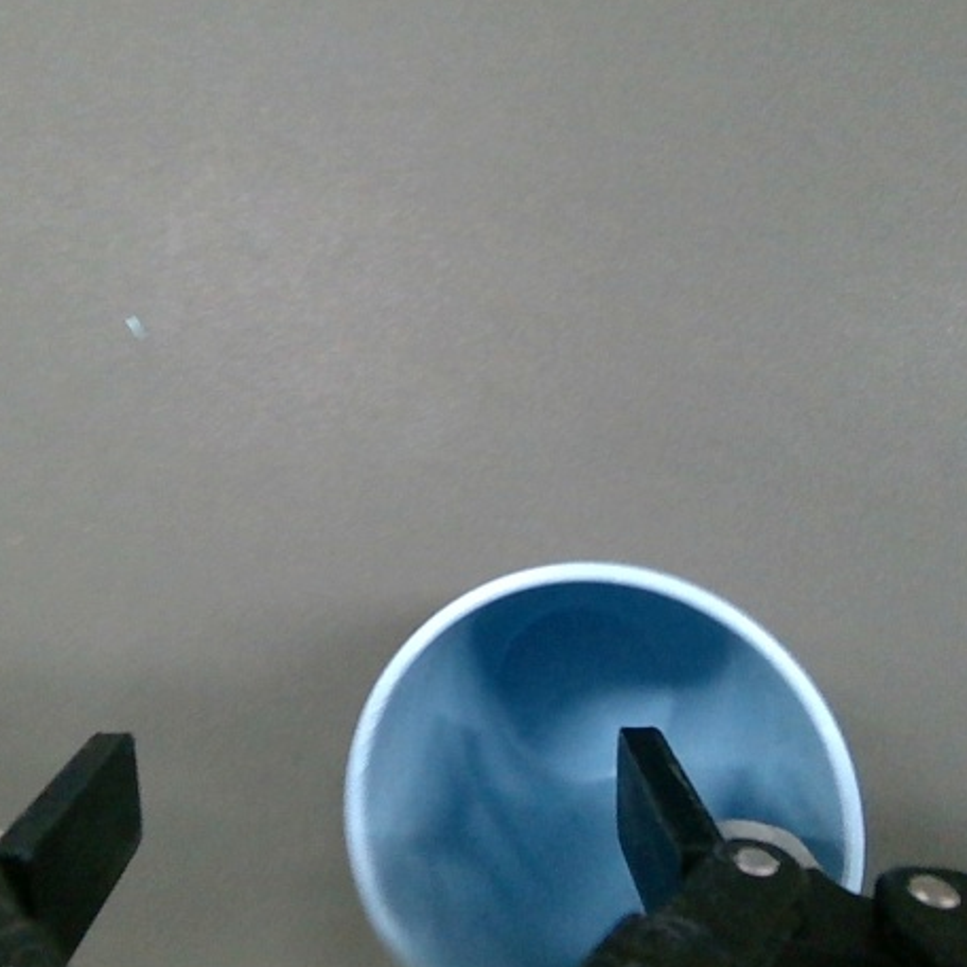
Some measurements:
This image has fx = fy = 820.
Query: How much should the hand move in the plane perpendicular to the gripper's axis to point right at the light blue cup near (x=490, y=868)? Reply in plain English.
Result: In the wrist camera view, aligning the jaws with the light blue cup takes a move of 0.9 in to the right and 1.0 in down.
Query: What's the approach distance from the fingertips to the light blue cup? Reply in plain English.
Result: Projected onto the approach axis, the distance from the fingertips to the light blue cup comes to 0.5 in.
